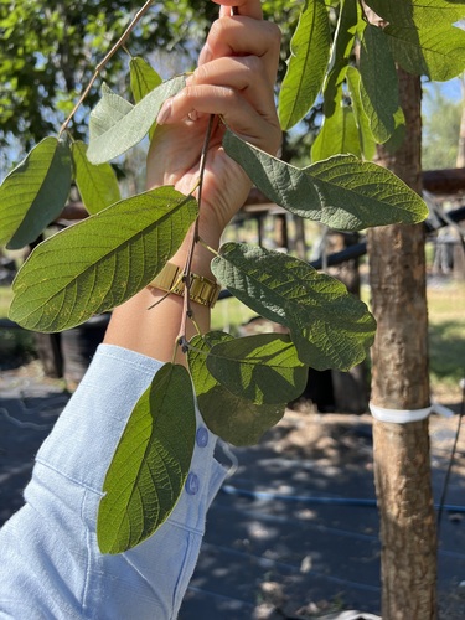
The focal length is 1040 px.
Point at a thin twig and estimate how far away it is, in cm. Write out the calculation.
Pixel: (194, 233)
Endpoints: (181, 345), (211, 114)
Size in pixels = sqrt((211 - 181)^2 + (345 - 114)^2) = 233 px
Real size: about 16.6 cm
Distance from the camera = focal length * real size / size in pixels = 1040 * 16.6 / 233 = 74.1 cm
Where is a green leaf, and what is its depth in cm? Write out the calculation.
Pixel: (330, 187)
Endpoints: (226, 150), (427, 215)
Size in pixels = sqrt((427 - 226)^2 + (215 - 150)^2) = 211 px
Real size: about 13.9 cm
Distance from the camera = focal length * real size / size in pixels = 1040 * 13.9 / 211 = 68.5 cm
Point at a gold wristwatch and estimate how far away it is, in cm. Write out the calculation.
Pixel: (177, 285)
Endpoints: (156, 275), (217, 295)
Size in pixels = sqrt((217 - 156)^2 + (295 - 275)^2) = 64 px
Real size: about 5.5 cm
Distance from the camera = focal length * real size / size in pixels = 1040 * 5.5 / 64 = 89.4 cm
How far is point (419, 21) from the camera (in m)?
0.82
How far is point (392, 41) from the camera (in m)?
0.83
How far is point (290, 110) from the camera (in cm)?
93.0
